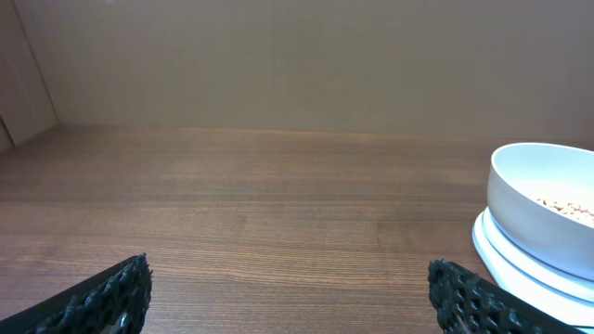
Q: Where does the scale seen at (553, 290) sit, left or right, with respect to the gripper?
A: Right.
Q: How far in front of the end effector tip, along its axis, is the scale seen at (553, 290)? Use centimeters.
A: 11.7 centimeters.
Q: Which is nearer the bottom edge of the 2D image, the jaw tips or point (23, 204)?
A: The jaw tips.
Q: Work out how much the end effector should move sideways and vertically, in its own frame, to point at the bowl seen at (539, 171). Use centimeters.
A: Right 28.2 centimeters, then down 8.4 centimeters.
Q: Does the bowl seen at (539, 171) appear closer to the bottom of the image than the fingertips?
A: No.
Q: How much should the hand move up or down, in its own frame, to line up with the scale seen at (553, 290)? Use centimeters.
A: Down 14.0 centimeters.
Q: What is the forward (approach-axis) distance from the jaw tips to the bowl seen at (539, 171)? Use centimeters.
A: 24.0 centimeters.
